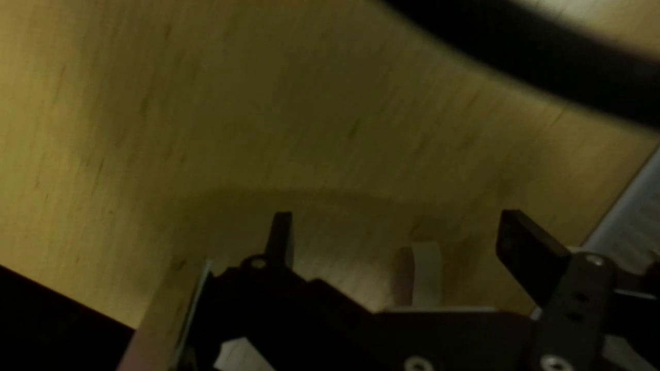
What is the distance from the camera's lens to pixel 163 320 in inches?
3.68

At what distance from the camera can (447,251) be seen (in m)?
0.186

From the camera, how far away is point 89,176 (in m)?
0.208

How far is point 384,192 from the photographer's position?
183 mm

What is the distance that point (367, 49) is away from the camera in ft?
0.540

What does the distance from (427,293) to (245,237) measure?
0.098m

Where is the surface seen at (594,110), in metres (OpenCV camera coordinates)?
(0.110, -0.032, 0.157)

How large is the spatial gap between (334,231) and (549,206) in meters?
0.100

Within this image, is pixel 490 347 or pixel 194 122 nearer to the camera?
pixel 490 347

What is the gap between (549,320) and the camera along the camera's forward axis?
0.268ft

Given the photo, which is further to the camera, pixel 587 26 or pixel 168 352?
pixel 587 26

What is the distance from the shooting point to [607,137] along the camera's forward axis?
0.160m

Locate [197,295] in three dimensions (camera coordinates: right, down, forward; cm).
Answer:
(-3.6, 2.9, 10.2)

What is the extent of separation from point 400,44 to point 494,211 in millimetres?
87

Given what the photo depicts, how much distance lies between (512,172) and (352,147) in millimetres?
73

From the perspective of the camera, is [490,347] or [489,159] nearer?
[490,347]

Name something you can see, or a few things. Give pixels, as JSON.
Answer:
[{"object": "band", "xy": [427, 273]}]

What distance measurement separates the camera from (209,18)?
0.563ft
